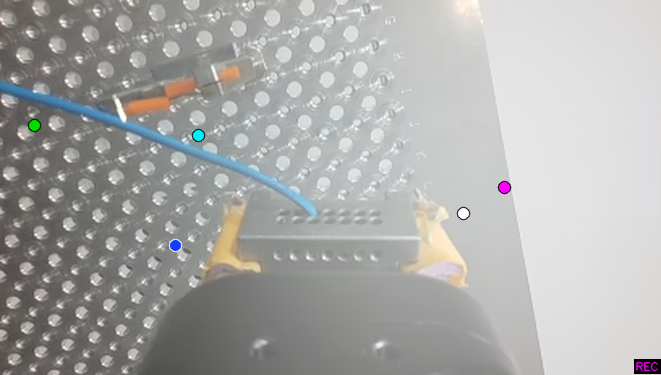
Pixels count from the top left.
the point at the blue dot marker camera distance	32.2 cm
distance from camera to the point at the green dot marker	29.2 cm
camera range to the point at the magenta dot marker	33.7 cm
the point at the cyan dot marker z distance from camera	30.6 cm
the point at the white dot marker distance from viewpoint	34.2 cm
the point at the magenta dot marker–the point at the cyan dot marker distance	20.7 cm
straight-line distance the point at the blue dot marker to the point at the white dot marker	19.8 cm
